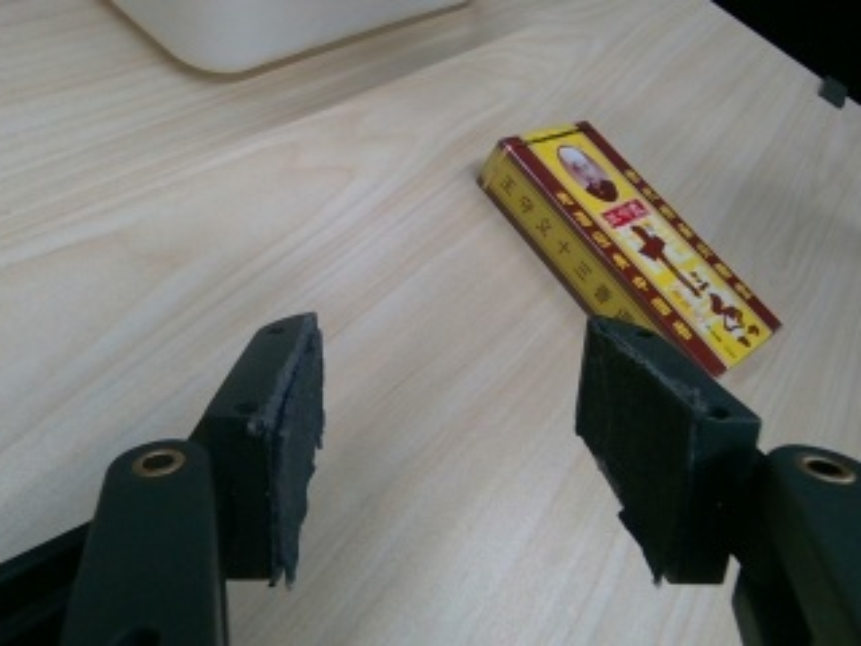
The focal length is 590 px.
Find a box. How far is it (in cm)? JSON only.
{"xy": [612, 238], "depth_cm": 21.9}
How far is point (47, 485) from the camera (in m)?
0.135
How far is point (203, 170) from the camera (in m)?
0.204
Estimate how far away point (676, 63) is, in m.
0.393
